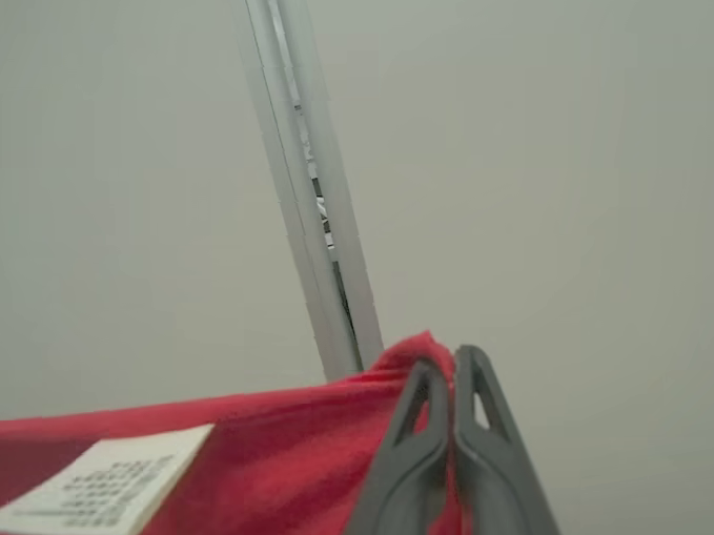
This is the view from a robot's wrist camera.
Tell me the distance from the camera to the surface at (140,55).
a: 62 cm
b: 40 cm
a
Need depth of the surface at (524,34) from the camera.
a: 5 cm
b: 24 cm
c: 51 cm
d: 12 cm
c
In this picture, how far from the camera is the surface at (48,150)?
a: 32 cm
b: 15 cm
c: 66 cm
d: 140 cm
c
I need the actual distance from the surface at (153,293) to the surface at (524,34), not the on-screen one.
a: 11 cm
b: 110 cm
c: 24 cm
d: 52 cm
d
